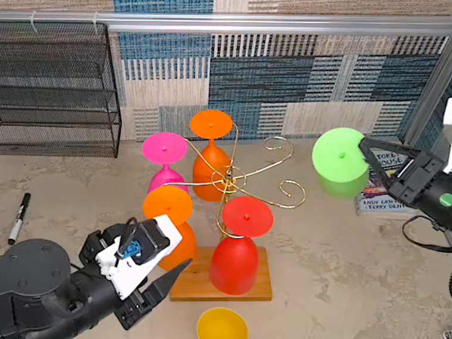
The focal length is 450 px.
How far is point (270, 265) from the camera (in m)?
0.983
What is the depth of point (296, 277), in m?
0.980
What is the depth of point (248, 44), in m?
1.051
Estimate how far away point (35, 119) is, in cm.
119.4
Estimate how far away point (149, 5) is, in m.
0.967
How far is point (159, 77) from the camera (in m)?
1.115
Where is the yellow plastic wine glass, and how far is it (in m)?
(222, 333), 0.793 m
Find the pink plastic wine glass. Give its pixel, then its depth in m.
(165, 149), 0.754 m
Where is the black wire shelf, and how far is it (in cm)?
(24, 89), 112.9 cm
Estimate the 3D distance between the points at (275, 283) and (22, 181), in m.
0.677
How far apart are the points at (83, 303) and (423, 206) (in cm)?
40.9
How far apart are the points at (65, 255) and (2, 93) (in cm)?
87.2
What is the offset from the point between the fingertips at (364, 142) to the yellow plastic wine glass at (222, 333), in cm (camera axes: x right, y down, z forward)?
-16.8, 31.9, 19.6
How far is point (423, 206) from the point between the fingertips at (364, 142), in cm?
11.2
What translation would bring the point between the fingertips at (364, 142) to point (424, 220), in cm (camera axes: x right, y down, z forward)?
5.6, 10.1, -4.5
